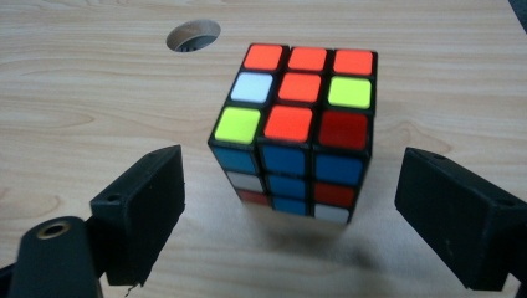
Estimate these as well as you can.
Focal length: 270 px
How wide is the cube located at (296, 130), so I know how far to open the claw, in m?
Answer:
roughly 0.05 m
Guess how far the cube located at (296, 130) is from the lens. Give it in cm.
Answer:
The camera is 9 cm from the cube located at (296, 130).
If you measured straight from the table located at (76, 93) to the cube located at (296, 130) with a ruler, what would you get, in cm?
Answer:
About 21 cm.
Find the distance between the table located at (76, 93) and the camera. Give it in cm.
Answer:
Roughly 22 cm from the viewpoint.
